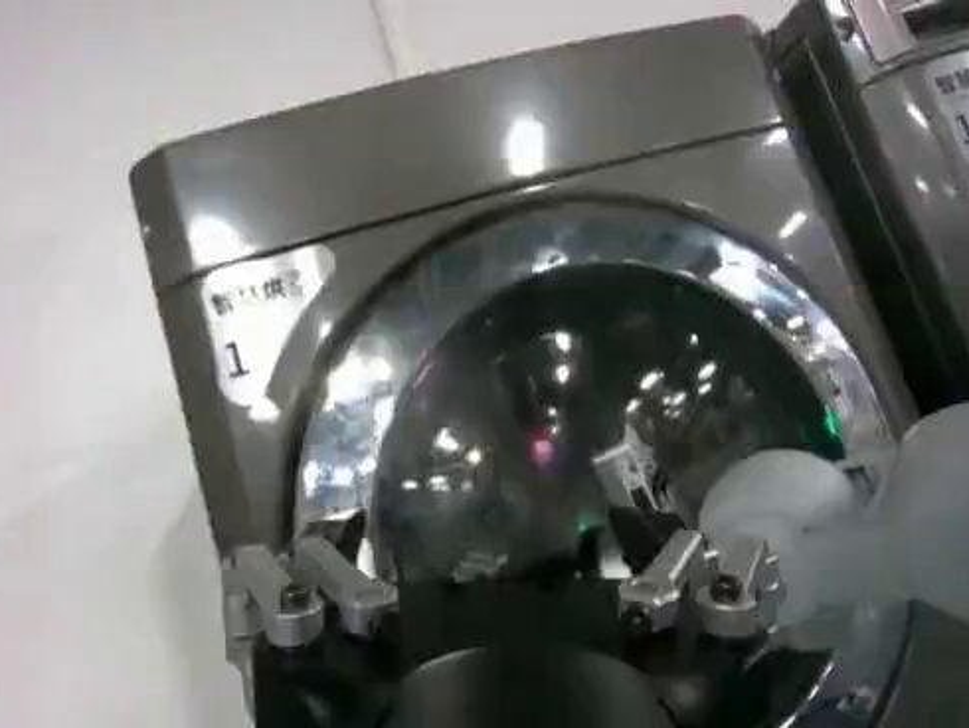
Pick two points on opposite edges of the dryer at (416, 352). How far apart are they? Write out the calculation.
True size ≈ 65.6 cm
Edges: (184, 407), (841, 252)
Size in pixels = √((841 − 184)² + (407 − 252)²) = 675 px
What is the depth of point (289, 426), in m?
0.550
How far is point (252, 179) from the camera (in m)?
0.583
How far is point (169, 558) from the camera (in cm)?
113.9
